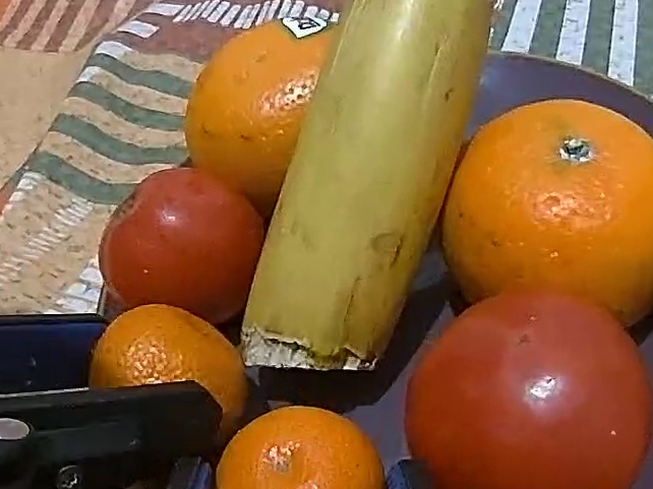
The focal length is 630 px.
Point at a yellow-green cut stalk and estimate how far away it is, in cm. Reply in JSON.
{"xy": [389, 111], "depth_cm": 13.1}
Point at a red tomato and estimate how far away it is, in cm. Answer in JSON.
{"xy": [529, 400], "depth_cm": 10.1}
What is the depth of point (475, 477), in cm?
10.8
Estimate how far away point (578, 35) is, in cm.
24.1
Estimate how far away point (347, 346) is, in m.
0.139
